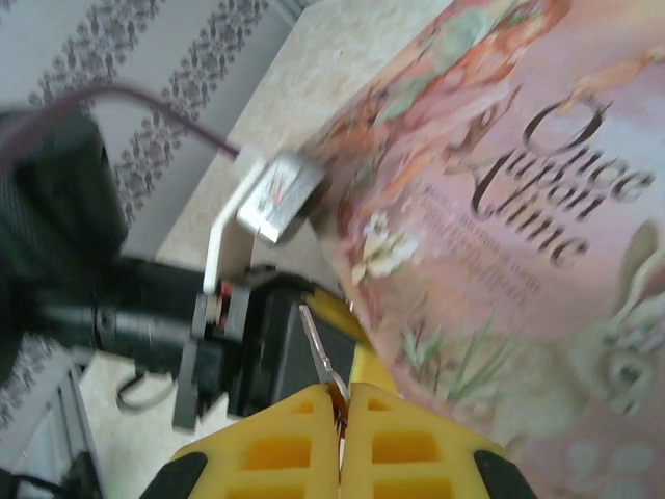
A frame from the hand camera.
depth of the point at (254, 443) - 70 millimetres
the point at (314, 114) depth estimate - 491 millimetres
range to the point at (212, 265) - 186 millimetres
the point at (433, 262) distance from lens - 171 millimetres
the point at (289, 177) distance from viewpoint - 181 millimetres
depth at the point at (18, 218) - 159 millimetres
